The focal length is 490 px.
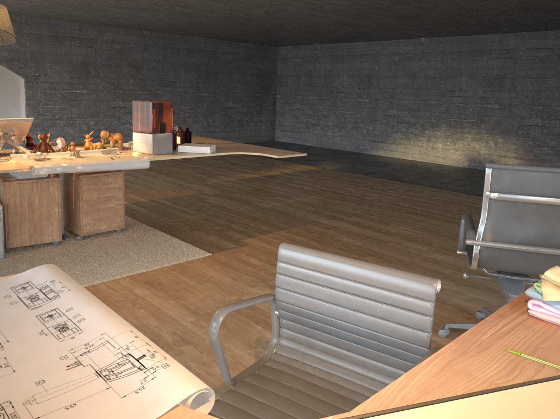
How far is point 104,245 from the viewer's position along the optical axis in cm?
406

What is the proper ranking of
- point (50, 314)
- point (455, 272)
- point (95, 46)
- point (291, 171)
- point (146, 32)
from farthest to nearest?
point (146, 32)
point (95, 46)
point (291, 171)
point (455, 272)
point (50, 314)

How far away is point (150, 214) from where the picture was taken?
5082mm

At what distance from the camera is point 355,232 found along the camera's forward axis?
4.71m

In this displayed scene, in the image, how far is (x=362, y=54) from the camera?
11070mm

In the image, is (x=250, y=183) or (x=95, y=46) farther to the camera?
(x=95, y=46)

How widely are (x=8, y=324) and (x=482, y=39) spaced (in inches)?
383

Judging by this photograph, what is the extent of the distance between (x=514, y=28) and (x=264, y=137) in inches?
274

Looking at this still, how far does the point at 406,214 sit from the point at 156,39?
7.61 m

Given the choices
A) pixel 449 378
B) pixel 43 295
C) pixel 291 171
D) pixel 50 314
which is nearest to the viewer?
pixel 449 378

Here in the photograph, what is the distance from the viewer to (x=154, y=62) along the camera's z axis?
10.6m

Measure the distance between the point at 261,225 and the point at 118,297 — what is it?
193 centimetres

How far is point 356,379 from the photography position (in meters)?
1.43

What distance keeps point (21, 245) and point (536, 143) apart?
837 cm

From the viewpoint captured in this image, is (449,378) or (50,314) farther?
(50,314)

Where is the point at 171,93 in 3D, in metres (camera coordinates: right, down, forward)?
(-2.52, -2.68, 11.05)

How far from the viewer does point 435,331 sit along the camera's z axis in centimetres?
282

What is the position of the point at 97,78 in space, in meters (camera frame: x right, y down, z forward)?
(-3.77, -2.70, 9.81)

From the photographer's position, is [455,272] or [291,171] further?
[291,171]

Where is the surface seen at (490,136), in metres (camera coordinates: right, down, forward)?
(4.05, -1.41, 9.26)

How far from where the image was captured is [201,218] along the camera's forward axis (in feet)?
16.3

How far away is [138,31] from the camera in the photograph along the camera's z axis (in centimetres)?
1019

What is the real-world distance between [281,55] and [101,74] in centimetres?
507
